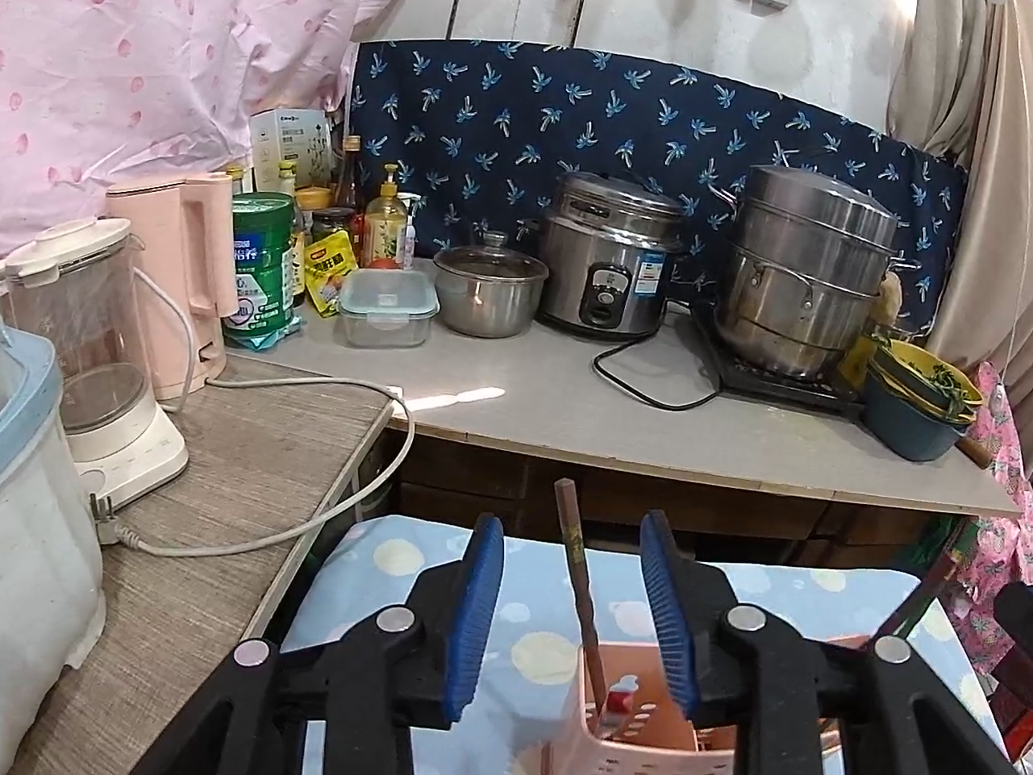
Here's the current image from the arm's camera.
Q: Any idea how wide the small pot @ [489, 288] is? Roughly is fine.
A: 17 centimetres
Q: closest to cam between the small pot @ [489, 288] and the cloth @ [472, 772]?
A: The cloth
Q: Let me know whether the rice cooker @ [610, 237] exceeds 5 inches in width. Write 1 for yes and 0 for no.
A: 1
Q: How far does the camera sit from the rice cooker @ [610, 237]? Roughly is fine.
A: 76 centimetres
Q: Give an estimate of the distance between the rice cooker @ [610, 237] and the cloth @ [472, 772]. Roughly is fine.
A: 72 centimetres
